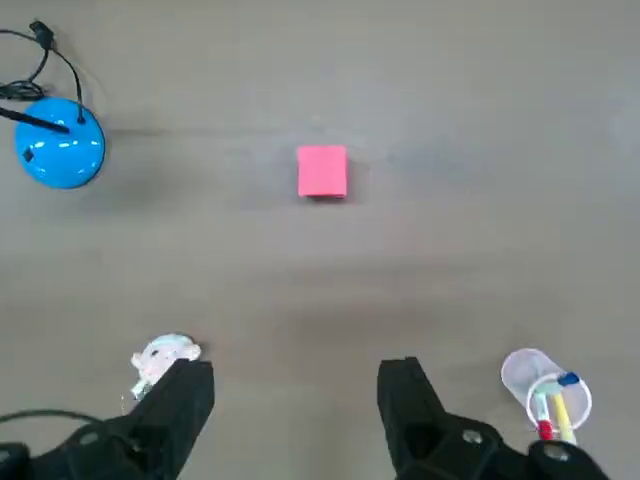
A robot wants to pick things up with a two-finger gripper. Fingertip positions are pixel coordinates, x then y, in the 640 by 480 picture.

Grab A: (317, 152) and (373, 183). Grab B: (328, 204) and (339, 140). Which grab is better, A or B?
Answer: B

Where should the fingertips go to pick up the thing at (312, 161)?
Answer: [[293, 172], [353, 172]]

